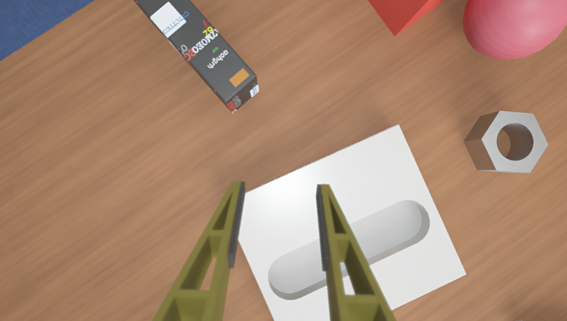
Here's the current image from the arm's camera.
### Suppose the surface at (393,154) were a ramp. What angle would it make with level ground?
0 deg

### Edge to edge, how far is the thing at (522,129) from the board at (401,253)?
4.3 cm

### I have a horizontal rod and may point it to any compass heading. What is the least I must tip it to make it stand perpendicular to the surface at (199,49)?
90 deg

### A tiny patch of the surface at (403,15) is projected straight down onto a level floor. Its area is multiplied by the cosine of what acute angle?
90 deg

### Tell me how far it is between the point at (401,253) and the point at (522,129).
11.5 cm

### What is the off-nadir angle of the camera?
3 deg

